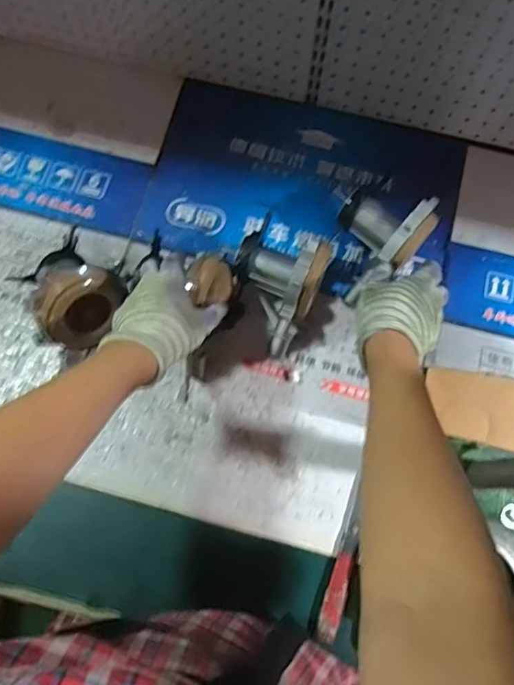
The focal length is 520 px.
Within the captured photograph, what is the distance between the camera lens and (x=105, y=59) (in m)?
0.78

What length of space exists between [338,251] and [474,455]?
0.32 metres

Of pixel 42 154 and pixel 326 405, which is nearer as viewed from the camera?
pixel 326 405

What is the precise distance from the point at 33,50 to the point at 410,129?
0.57 meters

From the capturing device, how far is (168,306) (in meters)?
0.51

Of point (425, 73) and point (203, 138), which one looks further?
point (203, 138)

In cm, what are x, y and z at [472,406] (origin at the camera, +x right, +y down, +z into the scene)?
(27.7, 8.2, 66.1)

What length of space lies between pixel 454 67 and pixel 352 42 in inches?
5.24

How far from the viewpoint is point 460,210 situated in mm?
731

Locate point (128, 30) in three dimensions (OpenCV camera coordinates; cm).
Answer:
(-17.7, -43.1, 72.6)

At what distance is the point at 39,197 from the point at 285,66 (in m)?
0.38

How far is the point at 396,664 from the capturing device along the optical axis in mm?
258

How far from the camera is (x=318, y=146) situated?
2.491ft

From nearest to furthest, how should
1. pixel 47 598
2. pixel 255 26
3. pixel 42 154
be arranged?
pixel 47 598
pixel 255 26
pixel 42 154

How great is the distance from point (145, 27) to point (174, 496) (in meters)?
0.62

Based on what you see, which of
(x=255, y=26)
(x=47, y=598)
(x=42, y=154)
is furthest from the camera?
(x=42, y=154)

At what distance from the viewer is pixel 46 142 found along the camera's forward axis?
75.5cm

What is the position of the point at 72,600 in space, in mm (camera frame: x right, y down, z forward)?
(-215, 300, 605)

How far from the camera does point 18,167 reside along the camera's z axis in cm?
74.3

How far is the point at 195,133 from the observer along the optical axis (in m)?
0.76

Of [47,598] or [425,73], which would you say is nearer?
[47,598]

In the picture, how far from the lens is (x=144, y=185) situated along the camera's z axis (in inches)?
29.03

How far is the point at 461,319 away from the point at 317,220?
0.24m
